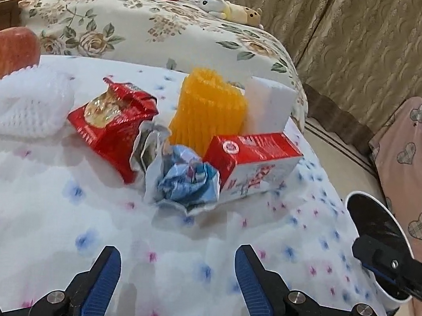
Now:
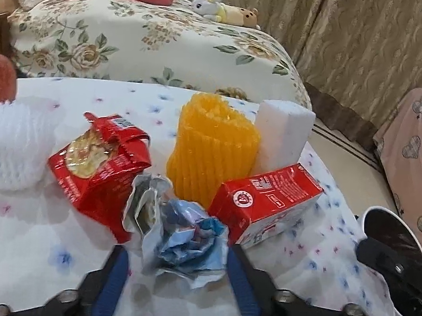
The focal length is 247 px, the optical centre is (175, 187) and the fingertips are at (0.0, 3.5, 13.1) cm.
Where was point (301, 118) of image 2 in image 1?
[283, 92]
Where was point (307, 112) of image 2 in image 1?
[289, 90]
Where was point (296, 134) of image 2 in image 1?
[279, 106]
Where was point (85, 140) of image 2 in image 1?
[101, 100]
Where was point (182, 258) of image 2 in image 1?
[178, 190]
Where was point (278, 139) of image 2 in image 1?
[263, 108]
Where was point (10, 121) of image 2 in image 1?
[39, 79]
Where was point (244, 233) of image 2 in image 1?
[231, 176]
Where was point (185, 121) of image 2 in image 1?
[187, 87]
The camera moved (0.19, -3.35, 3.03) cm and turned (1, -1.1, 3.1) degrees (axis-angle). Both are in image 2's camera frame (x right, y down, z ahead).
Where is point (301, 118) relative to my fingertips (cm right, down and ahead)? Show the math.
In image 1: (283, 92)
Lens distortion: too large to triangulate
Depth ~ 15.5 cm
Right of the camera ~ 9.0 cm
Down from the camera ~ -4.9 cm
From the fingertips = (right, down, depth) - fingertips = (9.0, -4.9, 15.5) - (0.0, 3.5, 13.1) = (9.0, -8.4, 2.4) cm
If I closed now, would that point be between the fingertips? no
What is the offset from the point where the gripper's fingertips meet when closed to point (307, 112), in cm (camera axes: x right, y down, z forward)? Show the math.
In image 1: (289, 90)
Lens distortion: too large to triangulate
Depth ~ 16.2 cm
Right of the camera ~ 10.0 cm
Down from the camera ~ -5.7 cm
From the fingertips = (right, down, depth) - fingertips = (10.0, -5.7, 16.2) - (0.0, 3.5, 13.1) = (10.0, -9.2, 3.1) cm
If I closed now, would that point be between the fingertips? no
